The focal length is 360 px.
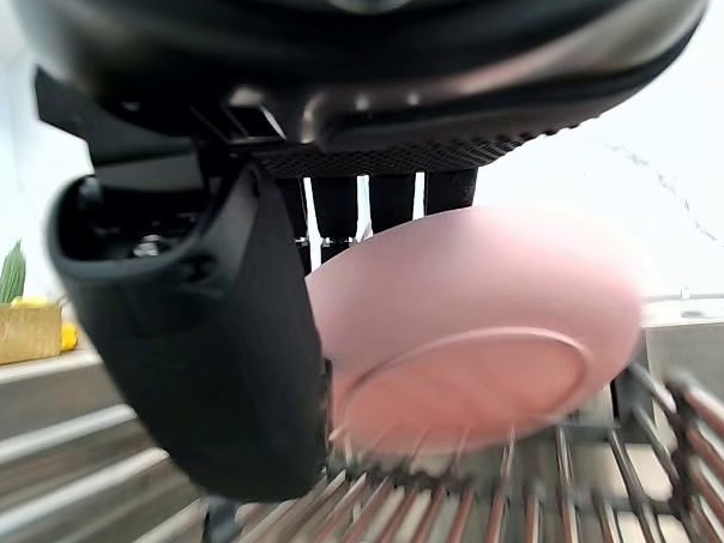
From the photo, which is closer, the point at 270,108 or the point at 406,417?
the point at 270,108

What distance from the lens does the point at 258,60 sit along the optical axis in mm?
46

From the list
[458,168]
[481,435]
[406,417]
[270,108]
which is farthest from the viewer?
[481,435]

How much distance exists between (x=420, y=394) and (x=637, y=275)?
0.065 metres

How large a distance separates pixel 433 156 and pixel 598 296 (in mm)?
54

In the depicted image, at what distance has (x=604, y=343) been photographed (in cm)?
9.7

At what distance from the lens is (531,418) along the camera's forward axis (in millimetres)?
145

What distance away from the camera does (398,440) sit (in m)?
0.124

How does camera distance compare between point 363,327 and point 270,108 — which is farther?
point 363,327

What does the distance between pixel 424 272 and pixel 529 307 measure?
0.027 meters

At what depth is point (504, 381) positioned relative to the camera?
10.8cm

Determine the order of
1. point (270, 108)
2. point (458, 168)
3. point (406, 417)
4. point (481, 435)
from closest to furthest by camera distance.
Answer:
point (270, 108) < point (458, 168) < point (406, 417) < point (481, 435)

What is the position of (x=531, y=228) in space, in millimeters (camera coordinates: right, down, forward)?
(41, -10, 88)

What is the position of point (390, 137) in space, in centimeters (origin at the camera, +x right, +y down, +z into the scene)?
(0.5, -2.3, 6.2)

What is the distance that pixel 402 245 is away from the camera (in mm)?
87

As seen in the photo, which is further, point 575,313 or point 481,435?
point 481,435

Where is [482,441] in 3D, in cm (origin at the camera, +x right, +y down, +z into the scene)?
(6.1, 8.6, 18.1)

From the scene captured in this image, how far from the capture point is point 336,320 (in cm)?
8.9

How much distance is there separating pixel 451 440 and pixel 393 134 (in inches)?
4.71

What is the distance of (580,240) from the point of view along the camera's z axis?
0.086m

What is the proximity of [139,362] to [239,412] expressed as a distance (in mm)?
16

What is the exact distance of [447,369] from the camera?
10.0 cm

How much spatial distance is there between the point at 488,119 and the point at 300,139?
0.031 meters
